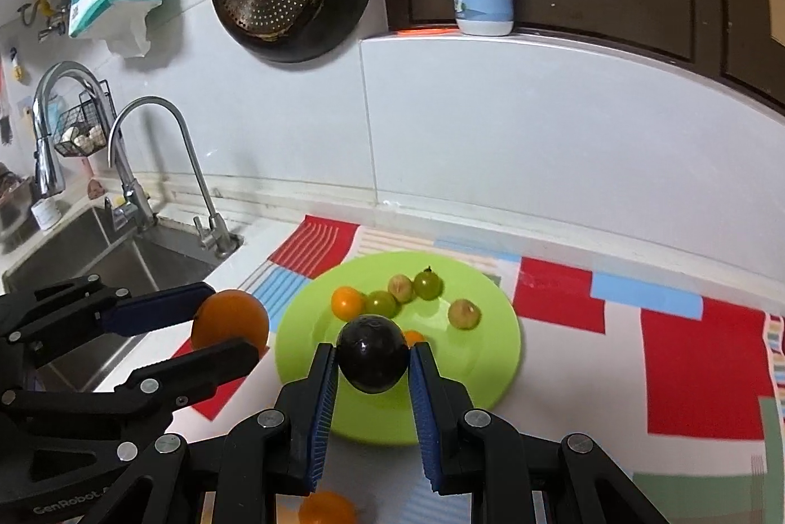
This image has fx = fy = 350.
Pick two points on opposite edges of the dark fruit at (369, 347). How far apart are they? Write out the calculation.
Physical size ≈ 2.7 cm
Endpoints: (357, 318), (387, 390)
Size in pixels = √((387 - 357)² + (390 - 318)²) = 78 px
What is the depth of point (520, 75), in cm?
26.8
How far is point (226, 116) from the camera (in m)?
0.458
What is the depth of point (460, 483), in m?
0.063
